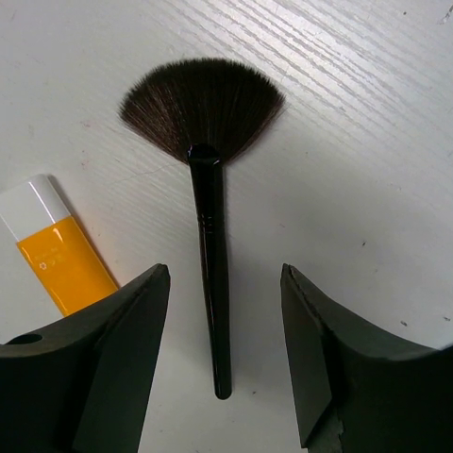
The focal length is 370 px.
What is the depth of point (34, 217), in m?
0.196
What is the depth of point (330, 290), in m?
0.202
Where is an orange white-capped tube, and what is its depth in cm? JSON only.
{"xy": [54, 244], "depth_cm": 19.8}
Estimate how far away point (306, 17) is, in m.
0.166
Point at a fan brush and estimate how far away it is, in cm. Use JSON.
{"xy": [203, 109], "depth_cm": 17.0}
